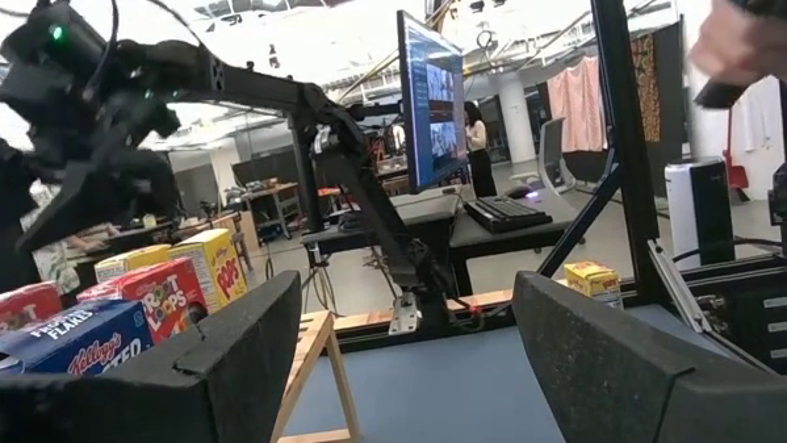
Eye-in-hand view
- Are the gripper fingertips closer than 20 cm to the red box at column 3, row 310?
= no
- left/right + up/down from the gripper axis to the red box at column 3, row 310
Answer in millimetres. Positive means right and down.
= (-269, 110)
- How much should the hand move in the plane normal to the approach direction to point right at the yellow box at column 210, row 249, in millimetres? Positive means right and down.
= (-169, 121)
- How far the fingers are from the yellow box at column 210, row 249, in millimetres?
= 355
